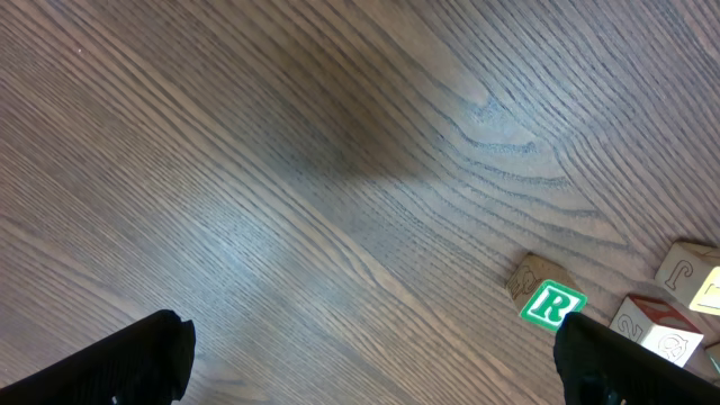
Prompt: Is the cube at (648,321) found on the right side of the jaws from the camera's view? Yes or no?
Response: Yes.

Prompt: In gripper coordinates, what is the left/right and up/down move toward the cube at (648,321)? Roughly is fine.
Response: 18 cm to the right, then 9 cm down.

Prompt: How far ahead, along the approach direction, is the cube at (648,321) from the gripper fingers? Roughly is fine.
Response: 10 cm.

